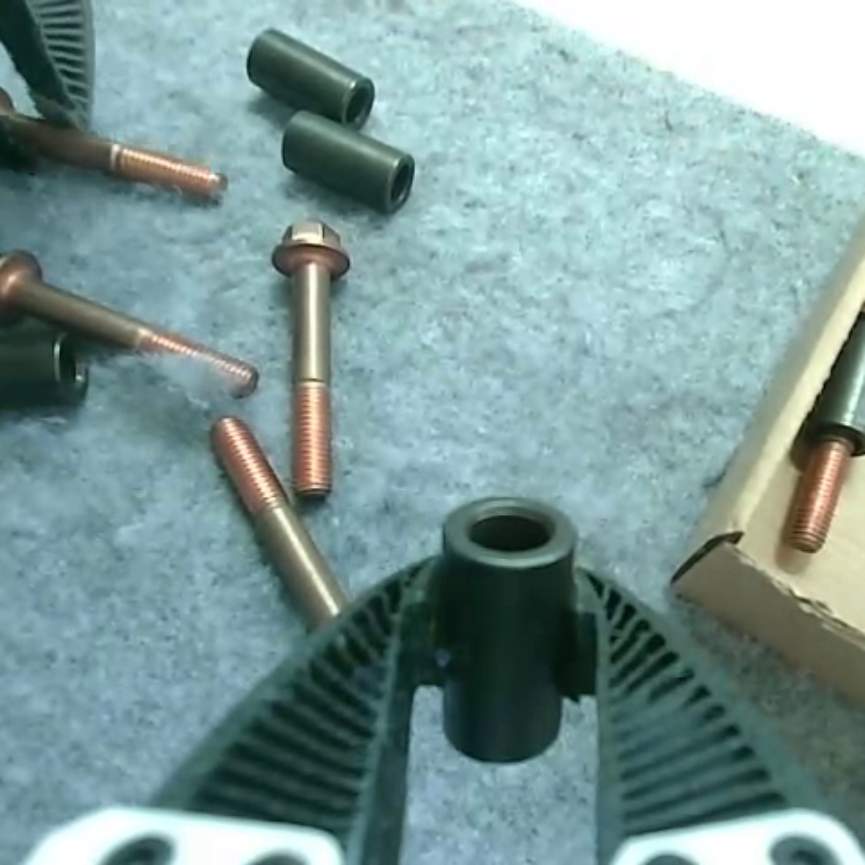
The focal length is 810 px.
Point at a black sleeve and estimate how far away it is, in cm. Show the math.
Location: (505, 633)
Endpoints: (506, 498), (506, 761)
Span in the image = 761 - 498 = 263 px
Real span ≈ 3.8 cm
Distance = focal length × real span / span in the image = 810 × 3.8 / 263 = 11.7 cm
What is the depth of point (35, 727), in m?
0.180
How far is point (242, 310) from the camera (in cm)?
22.4
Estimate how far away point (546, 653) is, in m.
0.114
